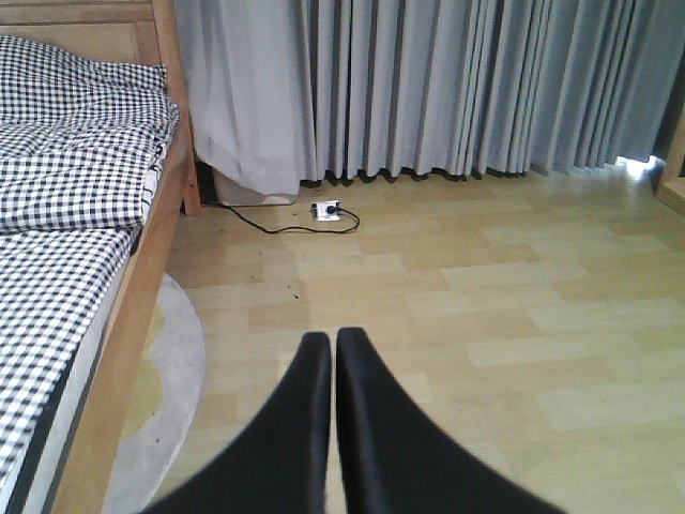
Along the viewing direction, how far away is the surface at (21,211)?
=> around 1029 millimetres
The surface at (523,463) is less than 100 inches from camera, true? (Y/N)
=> Y
